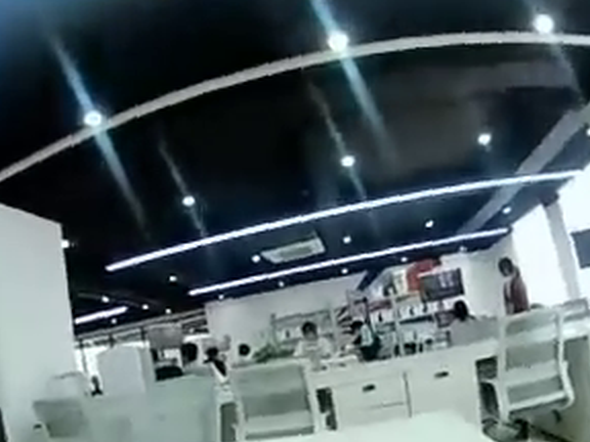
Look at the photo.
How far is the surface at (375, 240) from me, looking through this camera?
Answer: 610.3 cm or so.
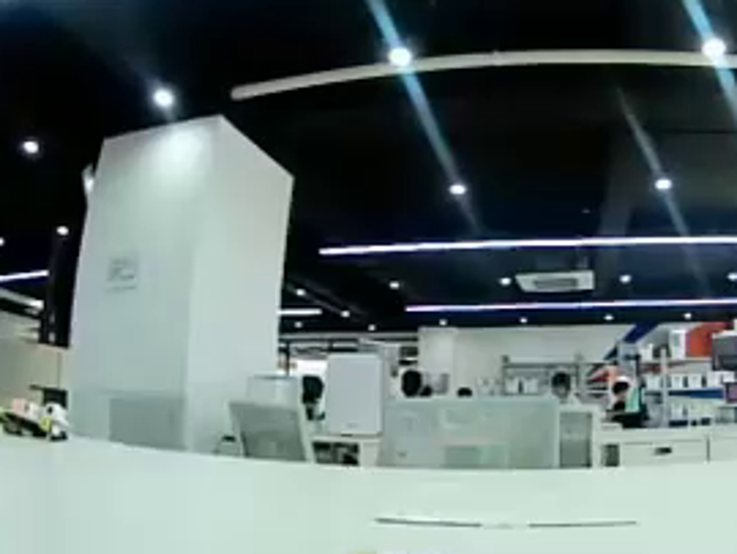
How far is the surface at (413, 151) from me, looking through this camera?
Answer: 451.6 cm or so.
